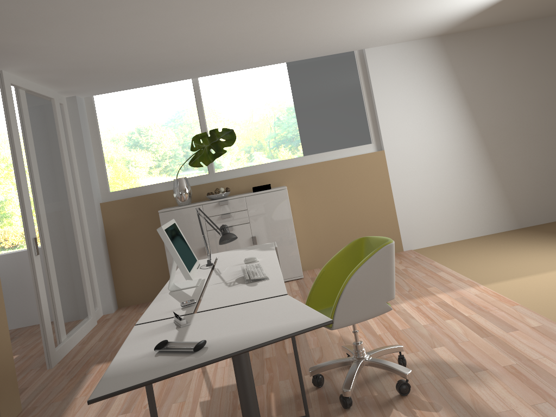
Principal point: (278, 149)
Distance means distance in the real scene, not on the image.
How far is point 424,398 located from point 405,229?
143 inches

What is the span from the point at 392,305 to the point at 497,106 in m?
3.39

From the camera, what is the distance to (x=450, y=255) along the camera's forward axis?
5.44m

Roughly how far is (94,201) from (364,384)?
4.02 meters

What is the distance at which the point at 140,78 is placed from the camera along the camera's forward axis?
5.47m

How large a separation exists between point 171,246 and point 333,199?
3382mm

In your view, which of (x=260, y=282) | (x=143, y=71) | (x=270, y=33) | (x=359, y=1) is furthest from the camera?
(x=143, y=71)

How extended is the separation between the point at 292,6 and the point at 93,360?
3.45m

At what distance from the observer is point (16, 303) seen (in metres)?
5.78

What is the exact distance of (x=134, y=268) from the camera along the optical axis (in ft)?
19.3

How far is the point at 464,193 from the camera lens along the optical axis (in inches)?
241

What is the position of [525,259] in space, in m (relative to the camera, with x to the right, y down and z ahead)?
(2.45, 1.09, 4.73)

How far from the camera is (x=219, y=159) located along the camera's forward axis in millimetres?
6090

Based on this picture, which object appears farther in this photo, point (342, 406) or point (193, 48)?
point (193, 48)

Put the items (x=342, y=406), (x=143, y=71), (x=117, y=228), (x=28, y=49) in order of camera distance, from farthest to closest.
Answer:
(x=117, y=228)
(x=143, y=71)
(x=28, y=49)
(x=342, y=406)

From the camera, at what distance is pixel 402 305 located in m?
4.06

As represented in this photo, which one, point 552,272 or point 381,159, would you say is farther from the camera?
point 381,159

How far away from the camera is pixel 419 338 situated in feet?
10.9

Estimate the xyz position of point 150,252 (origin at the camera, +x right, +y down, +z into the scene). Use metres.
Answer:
(-1.57, 1.27, 5.89)

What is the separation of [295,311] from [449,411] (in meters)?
0.98

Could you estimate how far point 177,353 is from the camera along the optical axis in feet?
6.31

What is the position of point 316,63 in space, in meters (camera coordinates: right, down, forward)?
(0.50, -1.12, 6.21)

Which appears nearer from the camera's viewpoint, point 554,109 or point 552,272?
point 552,272
